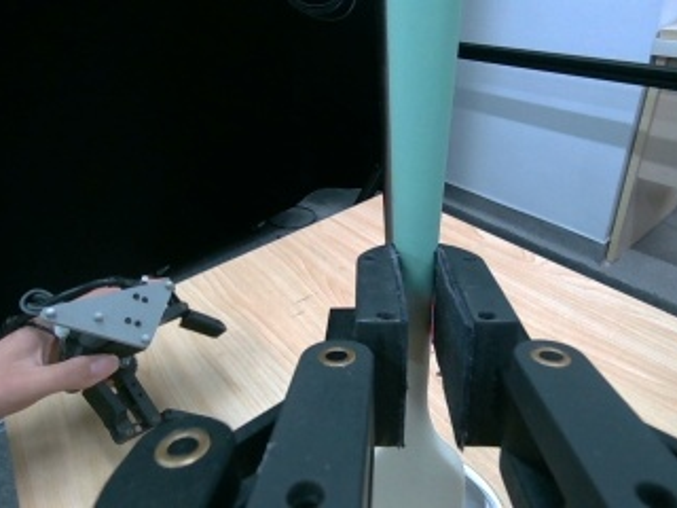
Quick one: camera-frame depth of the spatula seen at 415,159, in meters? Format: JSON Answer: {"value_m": 0.08}
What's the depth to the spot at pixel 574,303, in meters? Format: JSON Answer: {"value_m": 0.51}
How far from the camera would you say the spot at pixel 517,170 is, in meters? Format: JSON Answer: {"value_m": 1.65}
